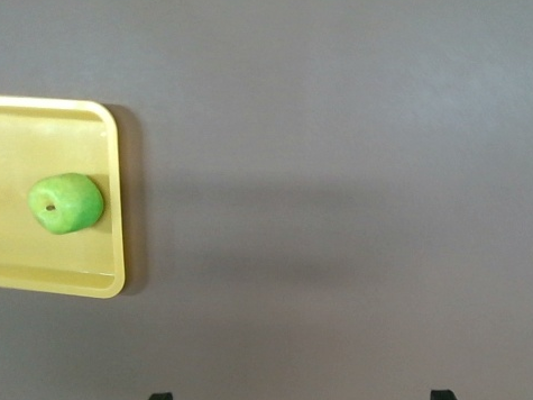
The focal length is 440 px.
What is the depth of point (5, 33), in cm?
56.1
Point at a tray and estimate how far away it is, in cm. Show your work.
Position in the image: (26, 138)
Edge pixels: (47, 99), (47, 291)
Size in the image = 291 - 99 = 192 px
Physical size ≈ 26.0 cm
Distance from the camera = focal length * physical size / size in the image = 440 * 26.0 / 192 = 59.6 cm
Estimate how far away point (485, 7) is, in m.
0.479
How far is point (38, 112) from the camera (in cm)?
56.7
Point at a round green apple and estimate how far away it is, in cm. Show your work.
Position in the image: (65, 202)
Edge pixels: (57, 175), (75, 231)
Size in the image = sqrt((75 - 57)^2 + (231 - 175)^2) = 59 px
Physical size ≈ 7.2 cm
Distance from the camera = focal length * physical size / size in the image = 440 * 7.2 / 59 = 53.7 cm
